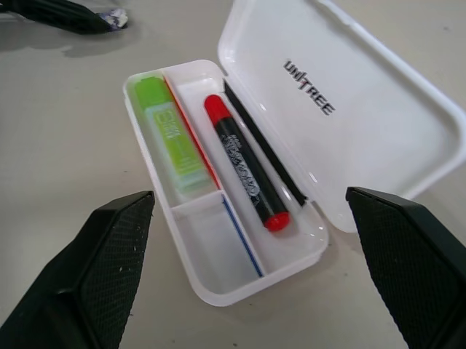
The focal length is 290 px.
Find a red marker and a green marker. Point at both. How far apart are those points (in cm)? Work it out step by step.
Red marker: at (271, 209), depth ≈ 18.0 cm
Green marker: at (188, 172), depth ≈ 19.5 cm
Gap in the image plane ≈ 5.9 cm
Depth gap = 19.5 - 18.0 = 1.5 cm
Total distance = √(gap in the image plane² + depth gap²) = √(5.9² + 1.5²) = 6.1 cm
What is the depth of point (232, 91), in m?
0.240
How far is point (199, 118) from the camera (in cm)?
23.6
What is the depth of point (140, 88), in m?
0.237
